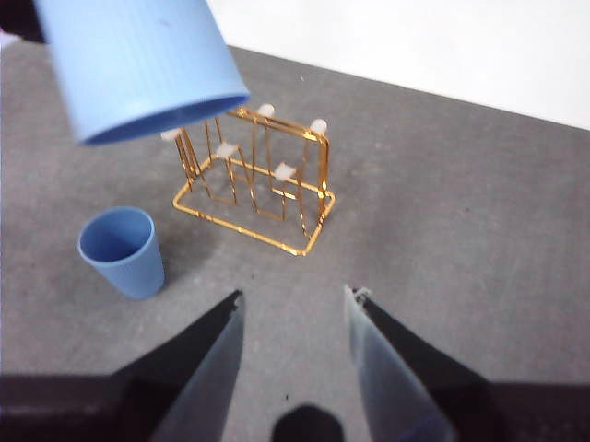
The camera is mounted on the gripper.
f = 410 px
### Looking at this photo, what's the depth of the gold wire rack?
about 64.5 centimeters

